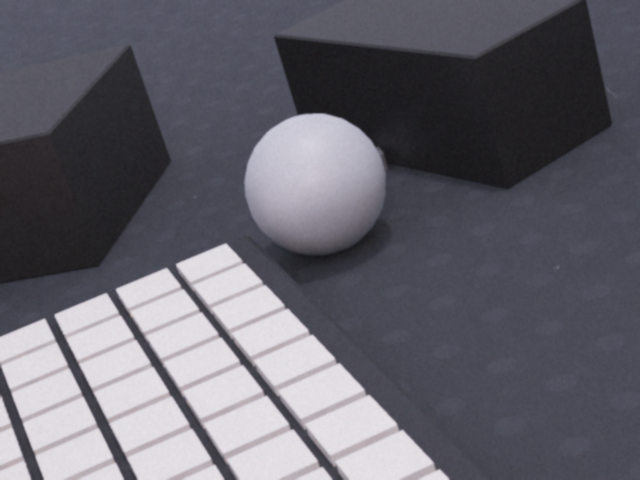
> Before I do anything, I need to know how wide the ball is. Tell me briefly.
To grasp the ball, the gripper must open about 4.2 centimetres.
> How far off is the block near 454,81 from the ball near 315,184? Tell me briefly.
The distance separating the ball near 315,184 and the block near 454,81 is roughly 6.0 centimetres.
